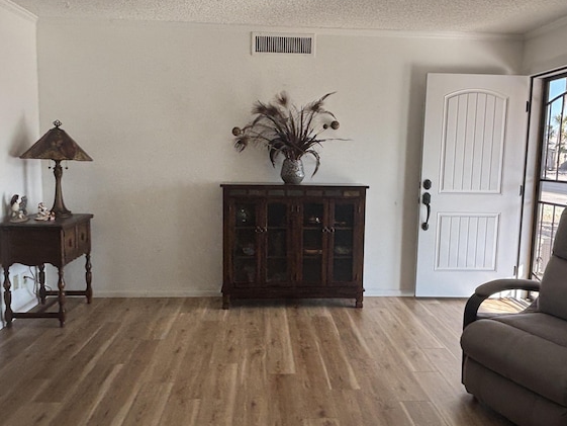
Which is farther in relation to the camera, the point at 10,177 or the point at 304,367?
the point at 10,177

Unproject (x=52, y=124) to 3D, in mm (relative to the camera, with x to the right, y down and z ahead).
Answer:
(-2038, -775, 4295)

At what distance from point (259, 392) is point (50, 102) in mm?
3152

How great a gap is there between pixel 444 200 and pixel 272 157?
1.63 m

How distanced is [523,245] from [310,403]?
2.93m

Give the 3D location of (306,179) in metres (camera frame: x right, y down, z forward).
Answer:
(0.22, -0.31, 4.48)

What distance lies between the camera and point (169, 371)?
2.95m

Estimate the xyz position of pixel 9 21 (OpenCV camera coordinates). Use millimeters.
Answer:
(-2110, -1472, 3766)

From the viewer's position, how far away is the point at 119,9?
393 centimetres

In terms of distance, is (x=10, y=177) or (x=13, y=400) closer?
(x=13, y=400)

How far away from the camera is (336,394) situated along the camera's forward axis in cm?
268

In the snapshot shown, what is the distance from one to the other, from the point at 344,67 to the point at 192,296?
253 centimetres

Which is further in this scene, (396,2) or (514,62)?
(514,62)

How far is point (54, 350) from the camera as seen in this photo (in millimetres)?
3256

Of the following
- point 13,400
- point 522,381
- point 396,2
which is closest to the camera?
point 522,381

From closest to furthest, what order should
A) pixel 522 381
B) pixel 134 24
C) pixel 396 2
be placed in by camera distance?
pixel 522 381
pixel 396 2
pixel 134 24

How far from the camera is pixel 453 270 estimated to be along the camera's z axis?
450 centimetres

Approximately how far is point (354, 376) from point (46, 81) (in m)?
3.54

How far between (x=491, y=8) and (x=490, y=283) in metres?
2.24

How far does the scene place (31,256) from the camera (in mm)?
3618

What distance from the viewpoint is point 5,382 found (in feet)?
9.12

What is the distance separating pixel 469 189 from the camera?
4.43 metres

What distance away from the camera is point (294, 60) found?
4369 mm
